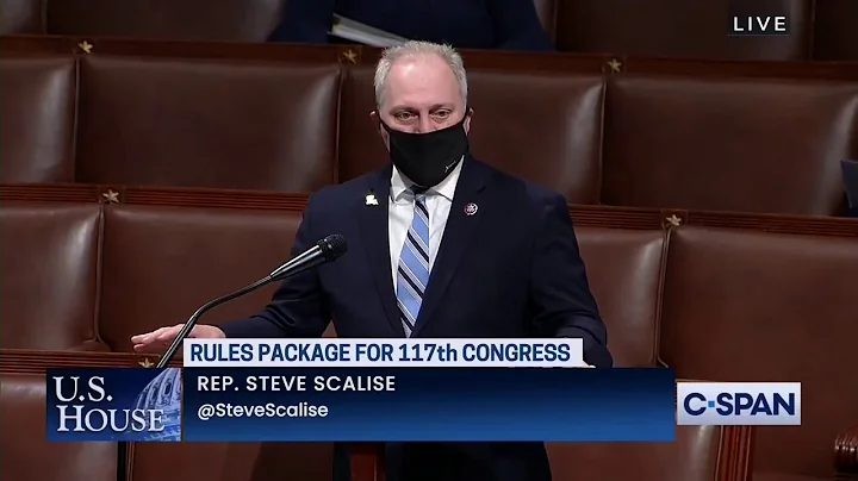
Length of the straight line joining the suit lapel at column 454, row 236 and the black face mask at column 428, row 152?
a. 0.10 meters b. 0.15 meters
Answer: b. 0.15 meters
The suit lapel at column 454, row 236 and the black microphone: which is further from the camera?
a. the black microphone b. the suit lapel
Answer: b. the suit lapel
